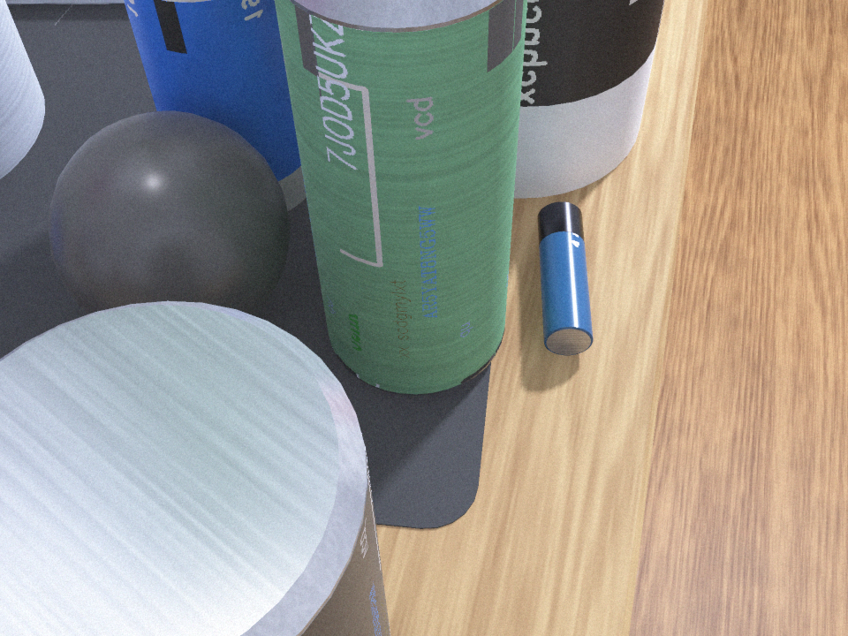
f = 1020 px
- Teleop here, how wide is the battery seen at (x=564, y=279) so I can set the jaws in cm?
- 1.4 centimeters
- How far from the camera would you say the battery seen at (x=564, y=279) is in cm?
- 30.3 centimeters
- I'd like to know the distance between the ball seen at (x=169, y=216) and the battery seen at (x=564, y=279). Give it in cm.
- 11.6 centimeters
